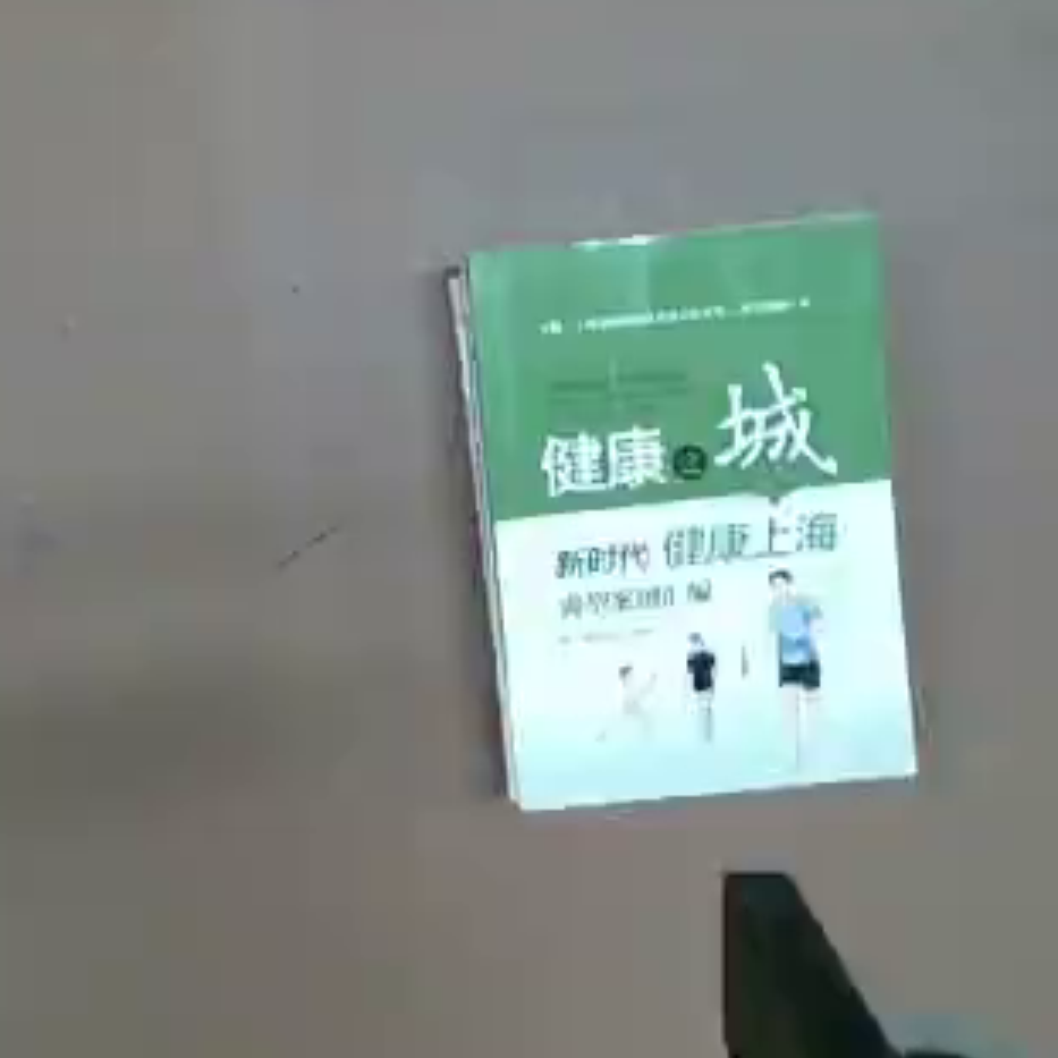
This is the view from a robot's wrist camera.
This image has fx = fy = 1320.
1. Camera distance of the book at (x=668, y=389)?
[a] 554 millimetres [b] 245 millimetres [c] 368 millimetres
a
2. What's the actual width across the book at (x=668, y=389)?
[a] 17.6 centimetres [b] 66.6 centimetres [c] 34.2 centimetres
a
